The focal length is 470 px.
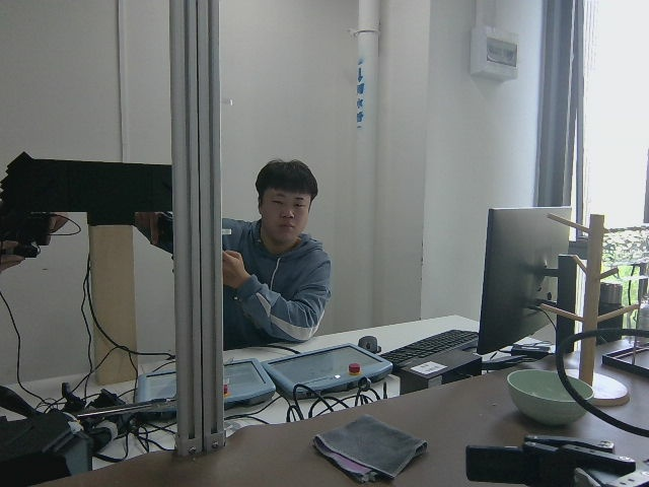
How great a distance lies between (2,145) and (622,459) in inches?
99.95

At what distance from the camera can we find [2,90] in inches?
83.70

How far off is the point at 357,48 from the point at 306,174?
5.557 feet

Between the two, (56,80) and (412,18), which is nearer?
(56,80)

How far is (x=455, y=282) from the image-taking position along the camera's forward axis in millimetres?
2751

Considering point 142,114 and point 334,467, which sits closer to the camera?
point 334,467

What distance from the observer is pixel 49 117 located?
87.87 inches

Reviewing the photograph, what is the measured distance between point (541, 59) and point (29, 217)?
3.094 meters

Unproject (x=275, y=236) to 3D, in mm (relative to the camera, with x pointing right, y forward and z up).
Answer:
(-164, 1555, 31)

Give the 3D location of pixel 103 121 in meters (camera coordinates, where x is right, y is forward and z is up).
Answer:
(-1.102, 2.350, 0.623)

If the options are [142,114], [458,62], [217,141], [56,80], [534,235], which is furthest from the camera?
[458,62]

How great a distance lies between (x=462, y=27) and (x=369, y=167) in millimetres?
918

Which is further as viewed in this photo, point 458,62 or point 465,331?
point 458,62

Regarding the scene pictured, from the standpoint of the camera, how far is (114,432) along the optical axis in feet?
2.956

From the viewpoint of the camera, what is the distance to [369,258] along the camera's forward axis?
9.429 feet

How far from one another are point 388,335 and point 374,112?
5.387 feet

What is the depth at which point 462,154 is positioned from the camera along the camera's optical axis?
8.942ft

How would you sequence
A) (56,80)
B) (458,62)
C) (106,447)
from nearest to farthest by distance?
(106,447)
(56,80)
(458,62)

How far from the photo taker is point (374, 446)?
0.681m

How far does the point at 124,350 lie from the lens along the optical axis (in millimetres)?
1178

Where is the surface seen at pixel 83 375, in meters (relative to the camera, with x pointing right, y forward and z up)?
(-0.629, 1.229, -0.338)

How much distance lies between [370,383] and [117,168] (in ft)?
2.602

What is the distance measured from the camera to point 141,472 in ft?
2.047
